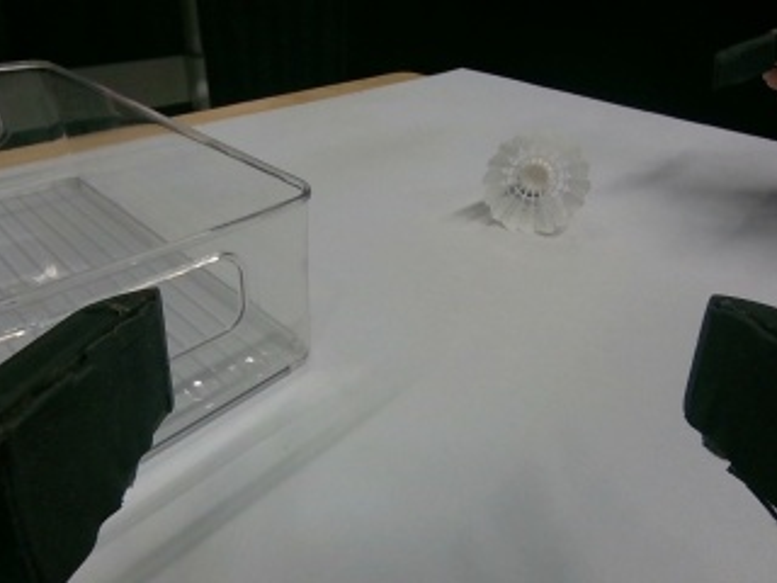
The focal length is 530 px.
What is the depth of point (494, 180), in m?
0.338
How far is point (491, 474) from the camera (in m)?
0.185
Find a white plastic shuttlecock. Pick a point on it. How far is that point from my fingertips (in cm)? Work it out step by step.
Where the fingertips would meet: pixel (423, 326), depth ~ 11.4 cm
White plastic shuttlecock: pixel (537, 173), depth ~ 33.2 cm
Ahead = object depth - fingertip depth = 33.2 - 11.4 = 21.8 cm
Right of the fingertips ~ 9.1 cm
Down from the fingertips ~ -8.2 cm
Distance = sqrt(ahead**2 + right**2 + down**2) = sqrt(21.8**2 + 9.1**2 + (-8.2)**2) = 25.0 cm
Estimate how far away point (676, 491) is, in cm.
18.4
